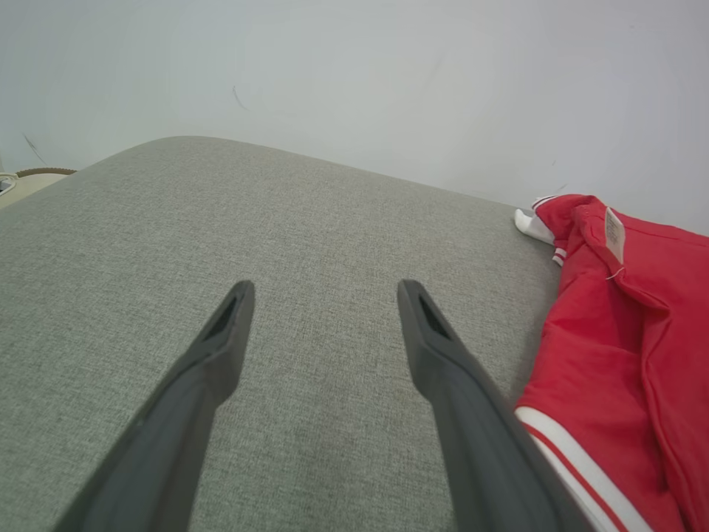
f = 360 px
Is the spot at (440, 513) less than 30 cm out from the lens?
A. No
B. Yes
B

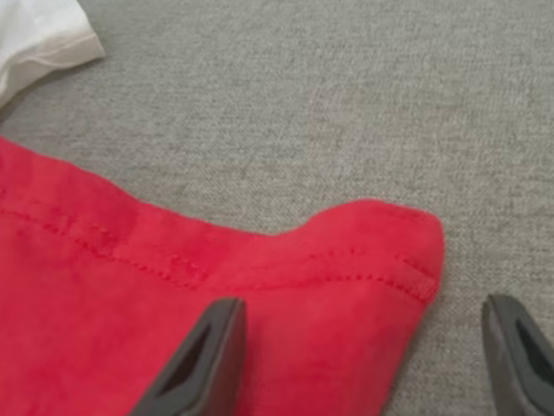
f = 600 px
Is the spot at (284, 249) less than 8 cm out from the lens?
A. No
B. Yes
A

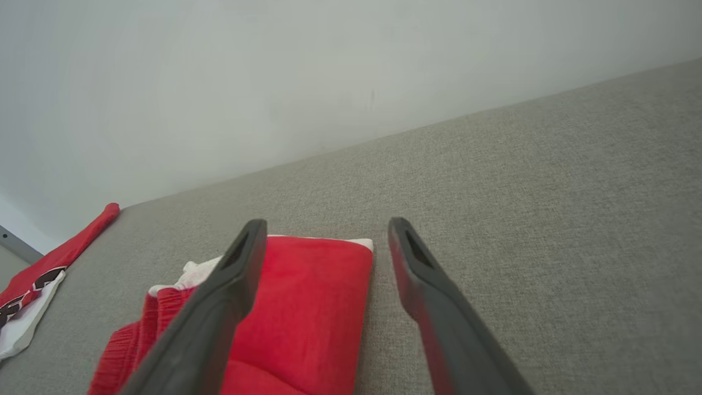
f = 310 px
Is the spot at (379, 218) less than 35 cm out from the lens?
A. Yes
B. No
A

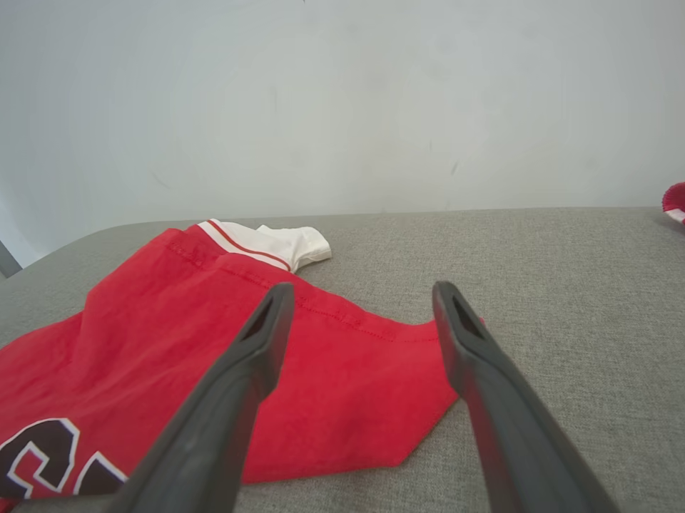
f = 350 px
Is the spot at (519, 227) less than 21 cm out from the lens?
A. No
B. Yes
A

